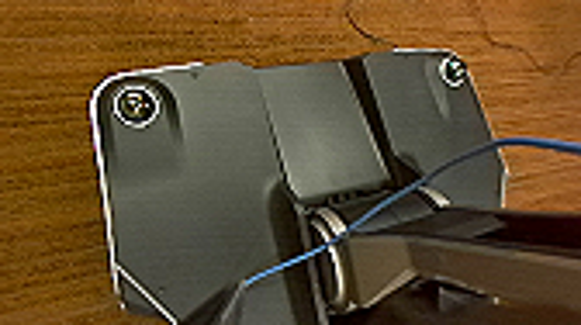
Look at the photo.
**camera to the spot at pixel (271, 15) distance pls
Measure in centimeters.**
76.7 centimeters.

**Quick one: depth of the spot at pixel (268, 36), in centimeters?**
74.6 centimeters.

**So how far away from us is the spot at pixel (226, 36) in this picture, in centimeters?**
73.0 centimeters.

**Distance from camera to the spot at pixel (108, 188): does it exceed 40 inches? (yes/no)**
No.

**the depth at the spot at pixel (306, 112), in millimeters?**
521 millimeters.

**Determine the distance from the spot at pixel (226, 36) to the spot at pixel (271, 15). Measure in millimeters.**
127 millimeters.

